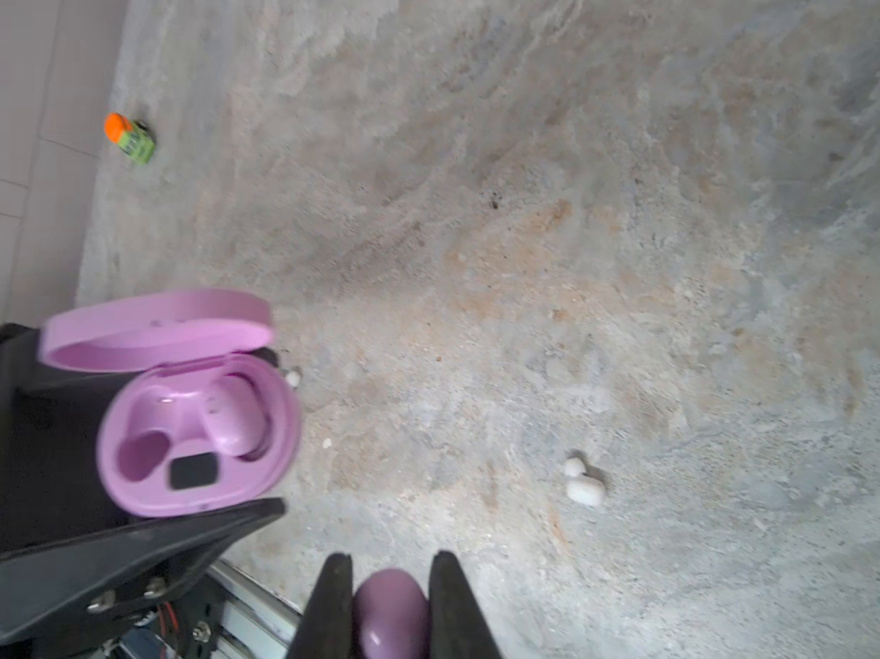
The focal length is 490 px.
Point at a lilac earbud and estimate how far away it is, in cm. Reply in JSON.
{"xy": [234, 417], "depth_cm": 13.3}
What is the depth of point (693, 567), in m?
0.266
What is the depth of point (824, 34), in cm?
25.7
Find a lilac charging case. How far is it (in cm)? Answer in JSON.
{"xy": [156, 487], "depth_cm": 13.7}
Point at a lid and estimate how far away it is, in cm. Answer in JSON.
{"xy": [171, 326], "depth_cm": 12.2}
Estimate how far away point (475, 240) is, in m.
0.348
